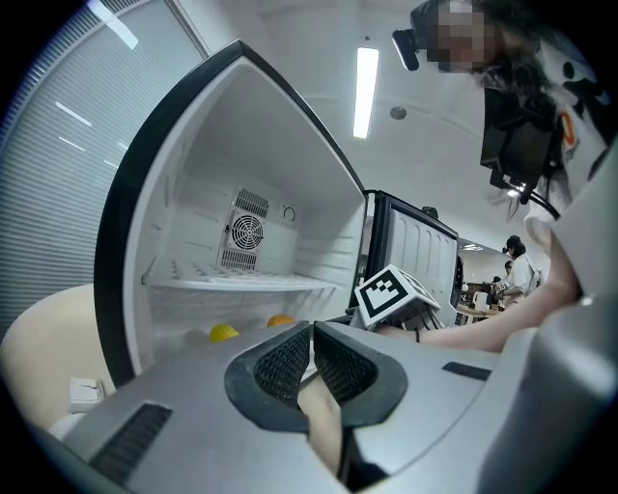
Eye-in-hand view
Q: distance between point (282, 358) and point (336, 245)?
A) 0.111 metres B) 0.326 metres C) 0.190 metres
B
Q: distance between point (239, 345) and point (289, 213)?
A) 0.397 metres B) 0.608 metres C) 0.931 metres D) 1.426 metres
A
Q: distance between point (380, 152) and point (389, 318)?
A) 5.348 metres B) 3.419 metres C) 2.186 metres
B
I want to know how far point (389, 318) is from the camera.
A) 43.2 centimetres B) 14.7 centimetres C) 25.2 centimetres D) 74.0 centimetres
B
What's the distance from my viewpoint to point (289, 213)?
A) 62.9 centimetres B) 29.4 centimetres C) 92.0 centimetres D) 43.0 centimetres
D
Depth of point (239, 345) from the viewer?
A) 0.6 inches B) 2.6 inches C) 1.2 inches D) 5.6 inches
B
